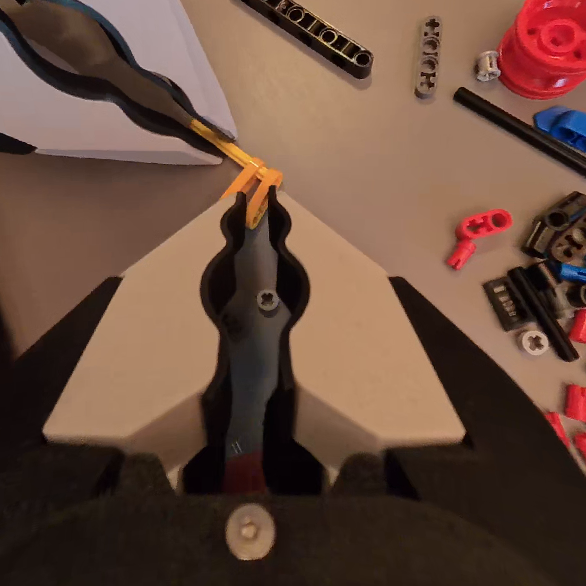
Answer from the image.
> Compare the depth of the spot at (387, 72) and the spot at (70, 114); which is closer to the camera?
the spot at (70, 114)
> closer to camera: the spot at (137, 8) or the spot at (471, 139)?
the spot at (137, 8)
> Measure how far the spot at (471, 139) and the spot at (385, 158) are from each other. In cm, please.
3.0 cm
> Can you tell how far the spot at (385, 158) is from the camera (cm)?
15.3 cm
